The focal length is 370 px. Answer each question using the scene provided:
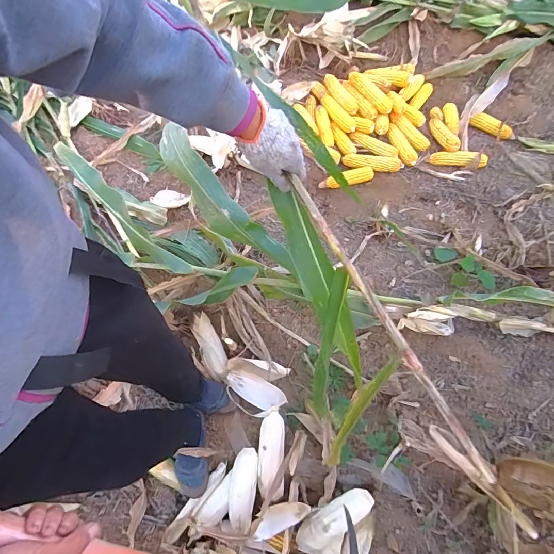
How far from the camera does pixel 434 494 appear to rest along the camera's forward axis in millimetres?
1026

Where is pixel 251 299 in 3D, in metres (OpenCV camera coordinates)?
(-0.082, 0.074, 1.185)

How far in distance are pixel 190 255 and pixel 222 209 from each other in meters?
0.235

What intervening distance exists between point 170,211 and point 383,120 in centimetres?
92.8

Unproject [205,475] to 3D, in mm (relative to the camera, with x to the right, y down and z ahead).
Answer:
(-197, 548, 1019)

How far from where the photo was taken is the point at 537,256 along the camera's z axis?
49.41 inches

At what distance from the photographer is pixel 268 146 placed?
45.2 cm

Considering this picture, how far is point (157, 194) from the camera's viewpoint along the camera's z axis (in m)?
1.401

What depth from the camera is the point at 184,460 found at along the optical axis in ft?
3.391

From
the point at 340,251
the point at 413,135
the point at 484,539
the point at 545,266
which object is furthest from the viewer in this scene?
the point at 413,135

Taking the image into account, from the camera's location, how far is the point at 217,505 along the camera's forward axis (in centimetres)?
96.8

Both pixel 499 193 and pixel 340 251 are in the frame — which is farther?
pixel 499 193

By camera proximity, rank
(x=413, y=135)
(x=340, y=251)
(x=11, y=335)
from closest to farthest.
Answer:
(x=11, y=335) → (x=340, y=251) → (x=413, y=135)

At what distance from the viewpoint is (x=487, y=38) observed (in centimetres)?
150.4

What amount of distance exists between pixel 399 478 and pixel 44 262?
109.6cm

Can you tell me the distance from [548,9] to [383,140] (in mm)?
786

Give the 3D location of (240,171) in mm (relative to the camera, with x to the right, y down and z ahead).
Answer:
(-147, -422, 1479)

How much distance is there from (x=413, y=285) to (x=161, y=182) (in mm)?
1010

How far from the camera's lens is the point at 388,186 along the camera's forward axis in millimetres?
1436

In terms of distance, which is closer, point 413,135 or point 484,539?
point 484,539

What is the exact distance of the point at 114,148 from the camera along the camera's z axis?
1489mm

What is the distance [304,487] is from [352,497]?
132 millimetres
